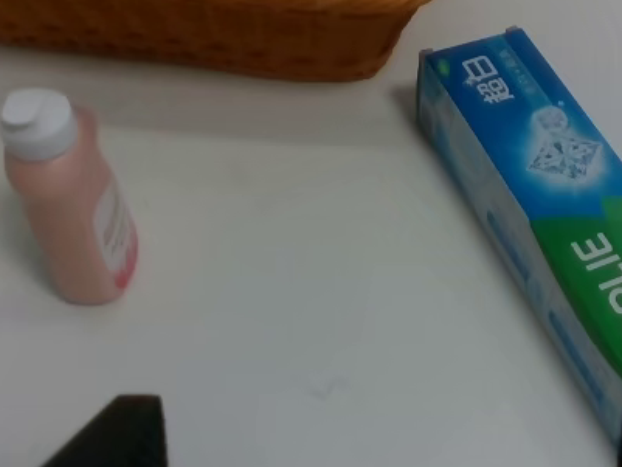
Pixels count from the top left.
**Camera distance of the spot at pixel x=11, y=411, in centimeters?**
41.3 cm from the camera.

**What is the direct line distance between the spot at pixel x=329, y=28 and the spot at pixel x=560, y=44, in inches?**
~5.9 in

